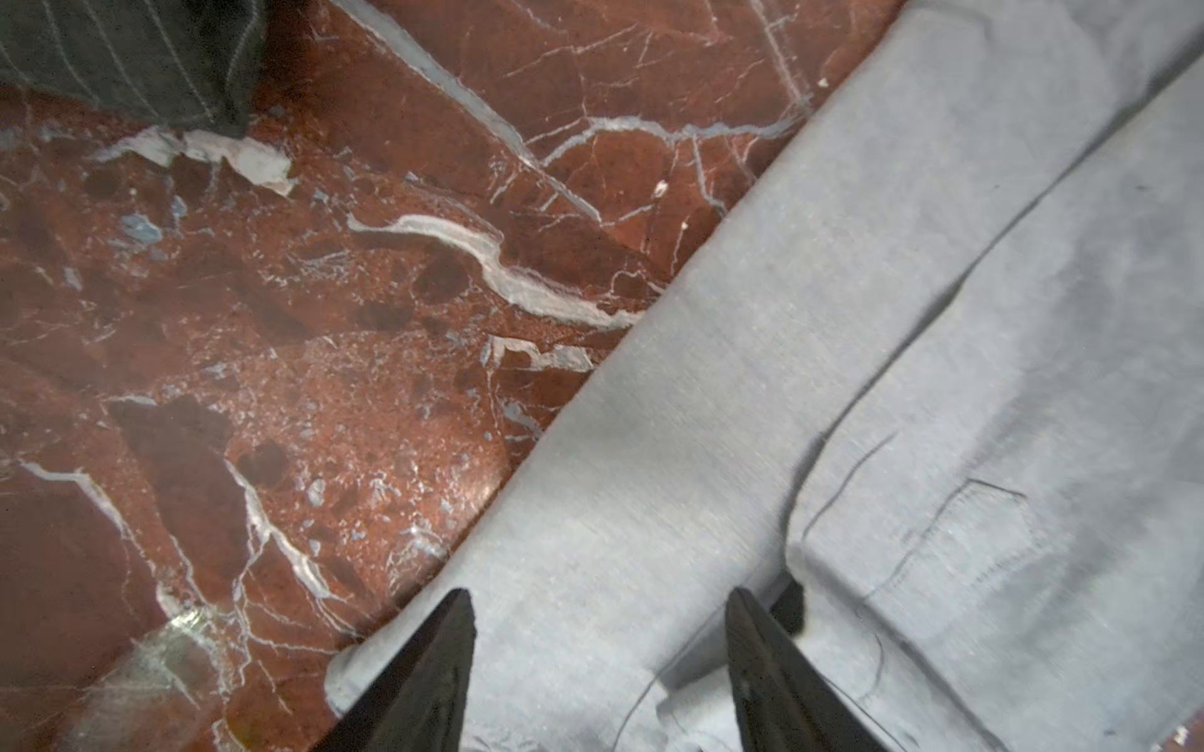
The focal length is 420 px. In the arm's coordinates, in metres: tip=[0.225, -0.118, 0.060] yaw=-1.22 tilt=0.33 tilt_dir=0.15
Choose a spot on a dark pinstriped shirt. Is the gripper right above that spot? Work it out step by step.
Dark pinstriped shirt: at (130, 52)
Going straight down, the gripper lands at: (585, 509)
Offset right in the image: about -0.099 m
Offset up in the image: about 0.116 m
Image right, in the arm's axes = (cos(yaw), sin(yaw)) = (cos(-1.22), sin(-1.22)) = (0.344, -0.939)
Image up, in the arm's axes = (-sin(yaw), cos(yaw)) = (0.939, 0.344)
Move = offset right * image right + offset up * image up = -0.099 * (0.344, -0.939) + 0.116 * (0.939, 0.344) = (0.075, 0.133) m
New position = tip + move = (0.225, -0.118) + (0.075, 0.133) = (0.300, 0.015) m
Distance to move = sqrt(0.075^2 + 0.133^2) = 0.153 m
Lined up (within 0.02 m)? 0.153 >= 0.02, so no
